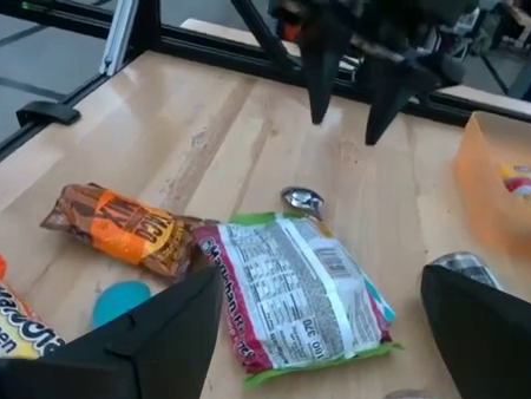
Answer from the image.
Input: Along the approach direction, how far must the gripper still advance to reach the packet at 307,320?
Output: It's 4.6 inches.
Input: In the wrist cam view, is the packet at 307,320 up or down from where the gripper points, and by how much?
Output: Approximately 3.9 inches down.
